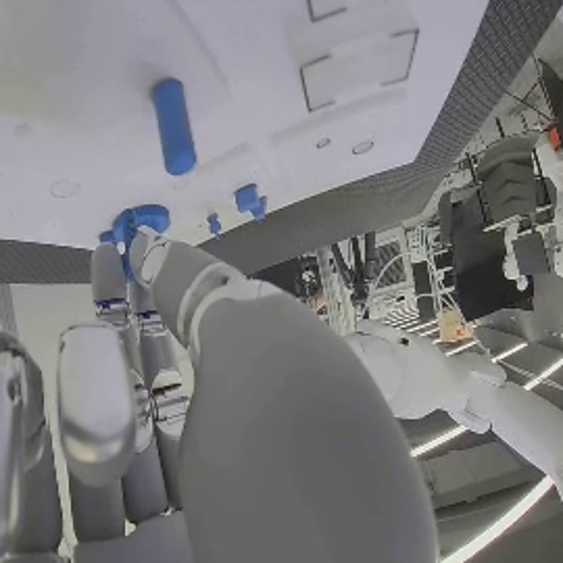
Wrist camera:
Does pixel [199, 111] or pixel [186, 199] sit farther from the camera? I think pixel [186, 199].
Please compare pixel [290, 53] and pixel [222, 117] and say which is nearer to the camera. The closer one is pixel [290, 53].
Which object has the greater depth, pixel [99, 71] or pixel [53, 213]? Pixel [53, 213] sits farther back.
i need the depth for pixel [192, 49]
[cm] The depth is 12.1 centimeters.
